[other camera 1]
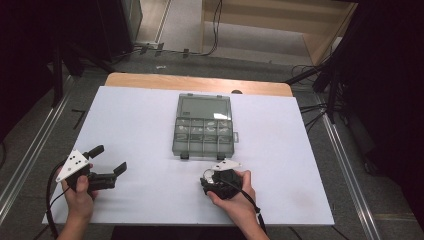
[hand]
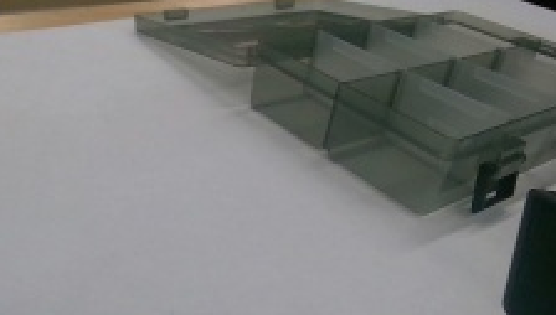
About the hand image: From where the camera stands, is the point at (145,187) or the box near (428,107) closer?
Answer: Between the point at (145,187) and the box near (428,107), the one closer to the camera is the point at (145,187).
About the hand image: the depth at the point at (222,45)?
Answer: The range from the camera to the point at (222,45) is 34.0 centimeters.
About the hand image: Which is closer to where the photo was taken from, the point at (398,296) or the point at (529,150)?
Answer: The nearer to the camera, of the point at (398,296) and the point at (529,150), is the point at (398,296).
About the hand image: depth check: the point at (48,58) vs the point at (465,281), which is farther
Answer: Measured from the camera, the farther of the point at (48,58) and the point at (465,281) is the point at (48,58).
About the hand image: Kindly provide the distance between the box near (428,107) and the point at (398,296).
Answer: As the crow flies, the box near (428,107) to the point at (398,296) is 11.8 centimeters.
